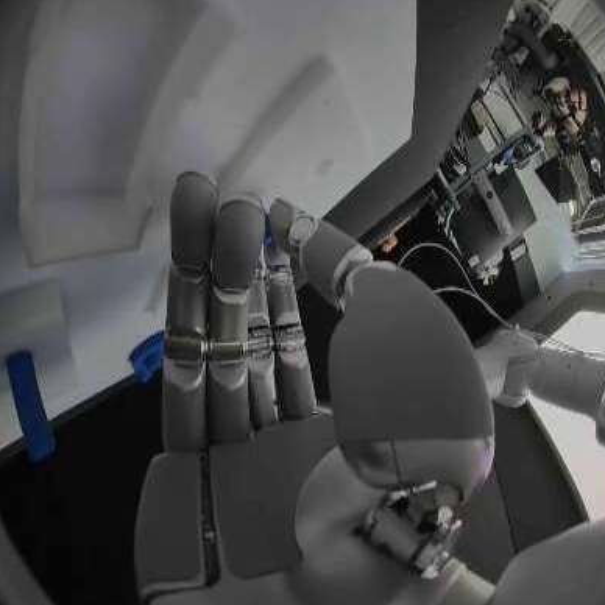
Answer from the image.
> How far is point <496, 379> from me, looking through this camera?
10.4 inches
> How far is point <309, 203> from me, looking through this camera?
6.8 inches
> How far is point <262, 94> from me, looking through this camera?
2.4 inches
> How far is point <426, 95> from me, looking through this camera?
4.8 inches
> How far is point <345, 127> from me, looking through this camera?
4.2 inches
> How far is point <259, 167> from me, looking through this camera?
3.8 inches
